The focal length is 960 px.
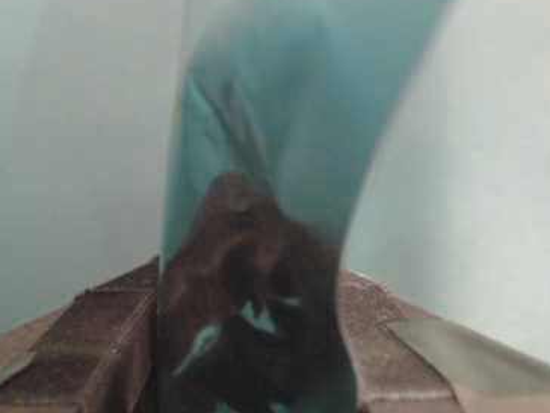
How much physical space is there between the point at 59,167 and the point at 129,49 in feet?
0.10

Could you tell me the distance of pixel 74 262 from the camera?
164 millimetres

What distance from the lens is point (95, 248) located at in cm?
16.6

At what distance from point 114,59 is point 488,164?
7.6 cm

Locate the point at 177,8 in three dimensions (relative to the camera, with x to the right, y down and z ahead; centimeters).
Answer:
(-2.0, -4.1, 19.9)

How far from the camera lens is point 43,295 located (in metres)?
0.16

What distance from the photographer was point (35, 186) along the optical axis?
0.561 feet

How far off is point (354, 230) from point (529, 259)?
0.03m

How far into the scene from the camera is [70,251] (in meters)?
0.17

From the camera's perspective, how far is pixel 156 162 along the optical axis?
179 millimetres

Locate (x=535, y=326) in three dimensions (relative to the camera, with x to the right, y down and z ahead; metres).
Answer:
(0.047, 0.021, 0.172)

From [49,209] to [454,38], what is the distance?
0.09 m

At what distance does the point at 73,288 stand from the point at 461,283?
69 mm

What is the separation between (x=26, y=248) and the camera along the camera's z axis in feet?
0.54

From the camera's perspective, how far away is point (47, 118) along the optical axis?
0.18m

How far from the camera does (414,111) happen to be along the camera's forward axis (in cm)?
19.7

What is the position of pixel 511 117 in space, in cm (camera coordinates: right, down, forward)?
(4.8, -1.8, 19.7)
